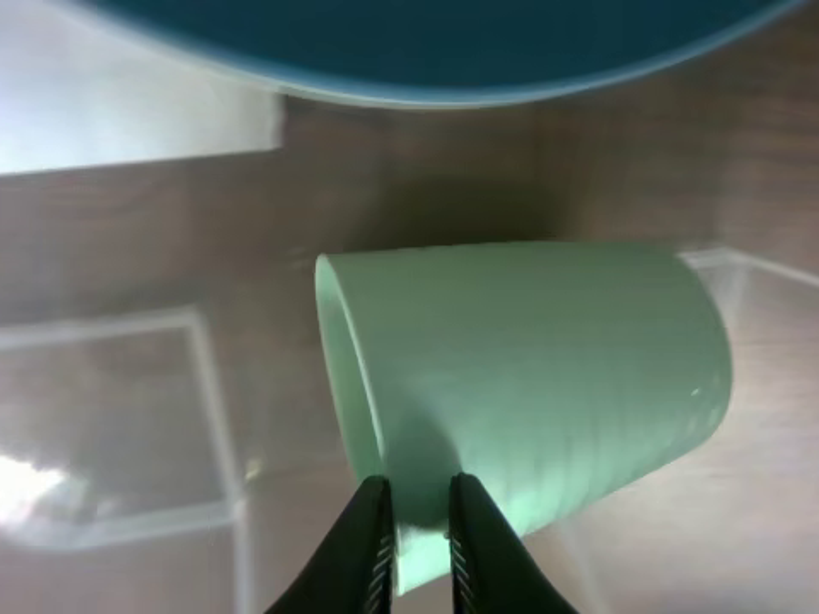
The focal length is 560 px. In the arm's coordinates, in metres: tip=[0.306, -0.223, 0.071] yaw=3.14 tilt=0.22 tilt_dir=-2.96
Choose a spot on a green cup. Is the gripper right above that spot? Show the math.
Green cup: at (529, 365)
Where the gripper would land: (421, 504)
Offset right in the picture ≈ 0.025 m
Offset up in the picture ≈ 0.015 m
Picture right, in the arm's axes = (cos(yaw), sin(yaw)) = (cos(3.14), sin(3.14)) = (-1.000, 0.002)
Picture up, in the arm's axes = (-sin(yaw), cos(yaw)) = (-0.002, -1.000)
Move = offset right * picture right + offset up * picture up = 0.025 * (-1.000, 0.002) + 0.015 * (-0.002, -1.000) = (-0.025, -0.015) m
Target = tip + move = (0.306, -0.223) + (-0.025, -0.015) = (0.281, -0.238) m
Length of the move = sqrt((-0.025)^2 + (-0.015)^2) = 0.029 m
Lined up (within 0.02 m)? 0.029 >= 0.02, so no
